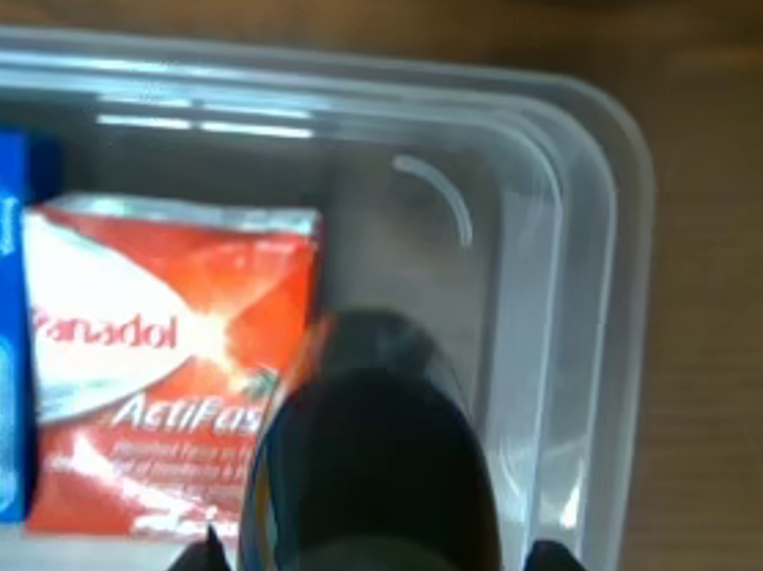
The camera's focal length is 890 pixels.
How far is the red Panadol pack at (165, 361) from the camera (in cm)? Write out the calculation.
Actual size ≈ 8.6 cm
Opposite edges: (158, 533), (172, 201)
Size in pixels = sqrt((172 - 158)^2 + (533 - 201)^2) = 332 px
Depth = focal length * actual size / size in pixels = 890 * 8.6 / 332 = 23.1 cm
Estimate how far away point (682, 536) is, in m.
0.27
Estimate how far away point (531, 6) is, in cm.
24.2
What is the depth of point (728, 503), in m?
0.27
